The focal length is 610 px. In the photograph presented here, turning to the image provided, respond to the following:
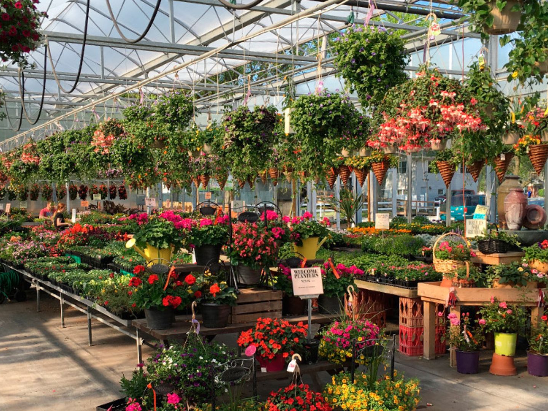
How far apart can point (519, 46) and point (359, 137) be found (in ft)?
9.43

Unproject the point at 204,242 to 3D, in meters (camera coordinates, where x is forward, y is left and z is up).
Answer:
(5.17, 0.60, -0.32)

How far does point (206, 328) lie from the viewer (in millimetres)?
4587

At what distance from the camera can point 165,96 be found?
8.70 metres

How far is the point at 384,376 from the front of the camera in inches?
172

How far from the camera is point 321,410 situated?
12.3 feet

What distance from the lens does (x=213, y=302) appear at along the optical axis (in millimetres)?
4574

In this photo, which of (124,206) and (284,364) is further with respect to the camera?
(124,206)

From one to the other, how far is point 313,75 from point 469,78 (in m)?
11.2

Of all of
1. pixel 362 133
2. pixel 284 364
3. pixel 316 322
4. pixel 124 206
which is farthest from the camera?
pixel 124 206

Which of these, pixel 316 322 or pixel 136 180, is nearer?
pixel 316 322

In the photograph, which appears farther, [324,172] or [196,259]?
[324,172]

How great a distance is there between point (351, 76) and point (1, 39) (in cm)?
377

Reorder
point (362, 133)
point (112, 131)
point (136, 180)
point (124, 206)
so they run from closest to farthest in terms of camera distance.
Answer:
point (362, 133) < point (112, 131) < point (136, 180) < point (124, 206)

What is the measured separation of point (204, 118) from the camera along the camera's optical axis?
2399 cm

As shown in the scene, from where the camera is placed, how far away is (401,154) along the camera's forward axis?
1301cm

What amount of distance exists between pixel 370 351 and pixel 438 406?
750mm

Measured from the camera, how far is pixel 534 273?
5.63m

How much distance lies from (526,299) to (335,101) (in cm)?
282

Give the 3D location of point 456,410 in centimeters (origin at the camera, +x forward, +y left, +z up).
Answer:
(449, -133, -149)

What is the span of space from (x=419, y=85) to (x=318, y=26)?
4489 mm

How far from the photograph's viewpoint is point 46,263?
789cm

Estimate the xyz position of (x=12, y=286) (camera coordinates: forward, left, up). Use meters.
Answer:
(9.23, 4.04, -1.26)
